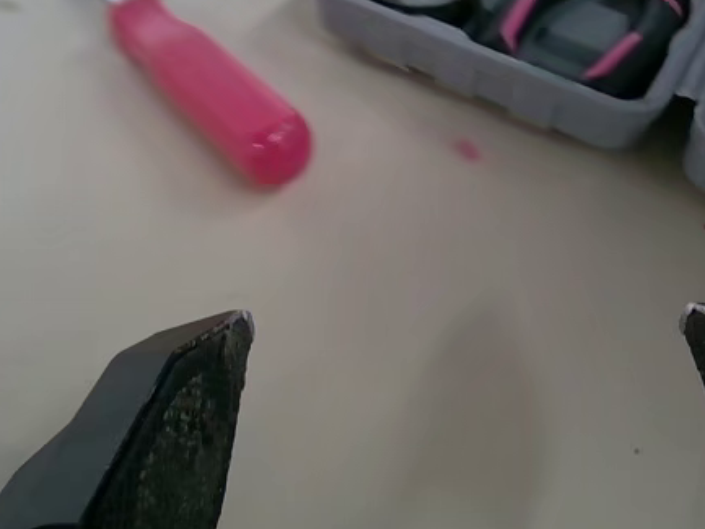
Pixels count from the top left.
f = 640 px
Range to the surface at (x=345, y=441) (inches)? 4.9 in
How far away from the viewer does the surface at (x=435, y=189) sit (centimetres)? 16.2 cm
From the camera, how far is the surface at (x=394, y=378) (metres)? 0.133 m
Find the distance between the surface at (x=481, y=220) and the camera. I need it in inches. 6.2 in
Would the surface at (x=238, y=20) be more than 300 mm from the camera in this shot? nope
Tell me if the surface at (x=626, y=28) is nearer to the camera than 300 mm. yep
